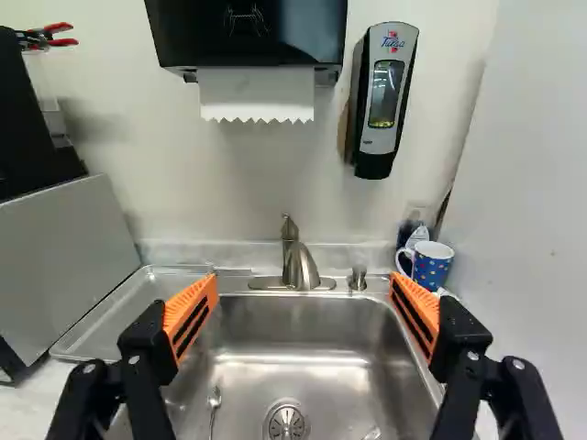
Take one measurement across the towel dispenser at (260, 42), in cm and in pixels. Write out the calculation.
Actual span ≈ 28.7 cm
Edges: (155, 42), (344, 42)
Span in pixels = 344 - 155 = 189 px
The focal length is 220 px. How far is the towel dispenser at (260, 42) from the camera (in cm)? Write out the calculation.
Depth = focal length · actual span / span in pixels = 220 · 28.7 / 189 = 33.4 cm
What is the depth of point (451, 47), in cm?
47.9
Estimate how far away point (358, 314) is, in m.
0.62
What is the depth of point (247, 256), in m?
0.71
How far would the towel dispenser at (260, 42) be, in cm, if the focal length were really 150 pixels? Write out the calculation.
Depth = focal length · actual span / span in pixels = 150 · 28.7 / 189 = 22.8 cm
